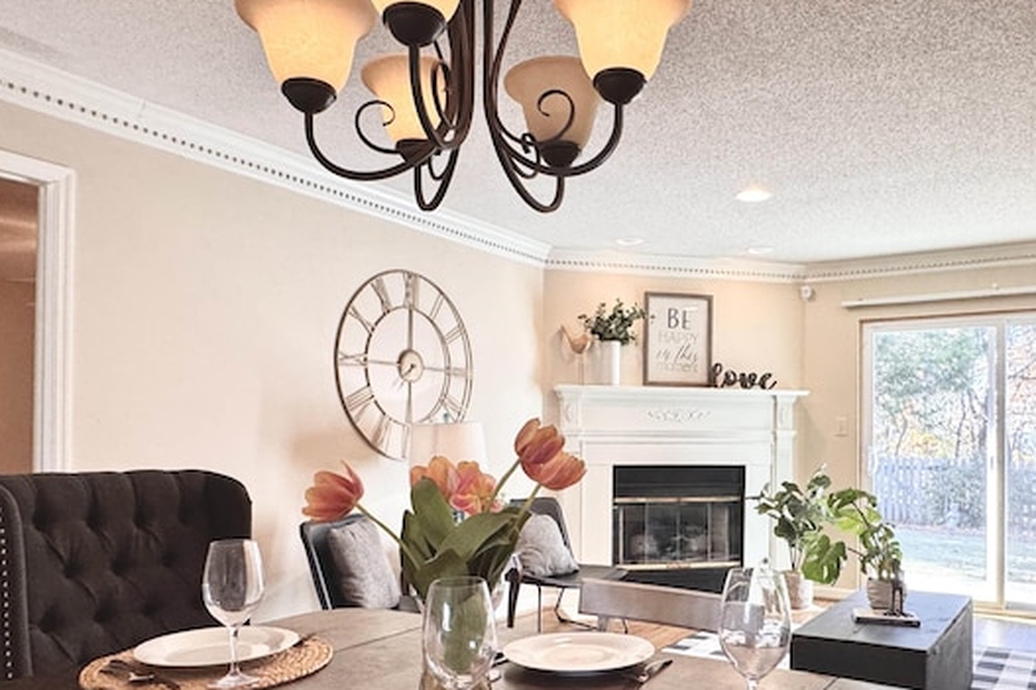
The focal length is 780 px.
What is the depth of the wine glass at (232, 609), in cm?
129.5
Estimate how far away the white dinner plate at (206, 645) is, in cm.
146.5
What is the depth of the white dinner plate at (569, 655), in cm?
146.3
